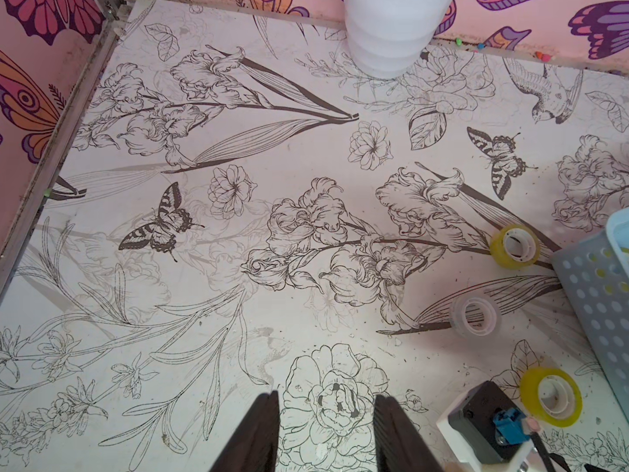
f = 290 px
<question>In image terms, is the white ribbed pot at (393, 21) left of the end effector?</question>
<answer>Nope</answer>
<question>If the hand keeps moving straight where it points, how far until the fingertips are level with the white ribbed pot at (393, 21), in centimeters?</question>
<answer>About 30.7 cm</answer>
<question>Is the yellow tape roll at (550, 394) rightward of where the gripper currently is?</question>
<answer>Yep</answer>
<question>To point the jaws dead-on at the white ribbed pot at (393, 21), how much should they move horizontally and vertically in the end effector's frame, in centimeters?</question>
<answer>Right 6.7 cm, then up 14.3 cm</answer>
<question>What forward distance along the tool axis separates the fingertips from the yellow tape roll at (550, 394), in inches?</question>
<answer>About 5.5 in</answer>
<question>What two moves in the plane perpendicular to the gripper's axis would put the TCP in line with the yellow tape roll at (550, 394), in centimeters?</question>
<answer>Right 22.5 cm, then down 17.4 cm</answer>
